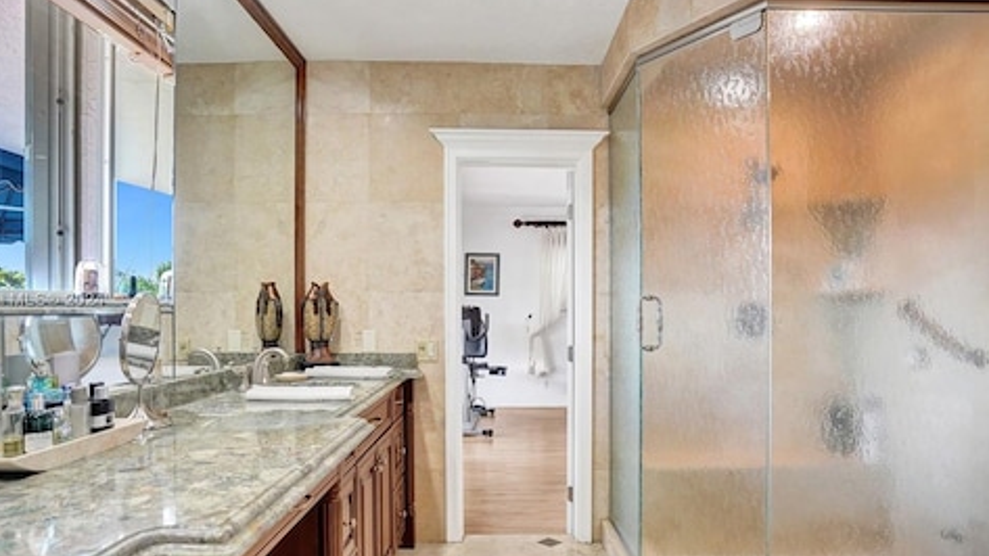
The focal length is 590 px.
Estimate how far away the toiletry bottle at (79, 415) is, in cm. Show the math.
Endpoints: (78, 385), (80, 437)
True size ≈ 12.0 cm
Apparent size = √((80 − 78)² + (437 − 385)²) = 52 px
Distance from the camera = focal length × true size ÷ apparent size = 590 × 12.0 ÷ 52 = 136.2 cm
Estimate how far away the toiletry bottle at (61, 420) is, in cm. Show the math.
Endpoints: (58, 388), (62, 442)
True size ≈ 12.0 cm
Apparent size = √((62 − 58)² + (442 − 388)²) = 54 px
Distance from the camera = focal length × true size ÷ apparent size = 590 × 12.0 ÷ 54 = 131.1 cm
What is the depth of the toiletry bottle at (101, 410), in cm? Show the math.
Endpoints: (101, 381), (102, 431)
True size ≈ 12.0 cm
Apparent size = √((102 − 101)² + (431 − 381)²) = 50 px
Distance from the camera = focal length × true size ÷ apparent size = 590 × 12.0 ÷ 50 = 141.6 cm
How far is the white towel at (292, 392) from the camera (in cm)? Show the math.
Endpoints: (244, 393), (353, 393)
True size ≈ 39.9 cm
Apparent size = 353 − 244 = 109 px
Distance from the camera = focal length × true size ÷ apparent size = 590 × 39.9 ÷ 109 = 216.0 cm
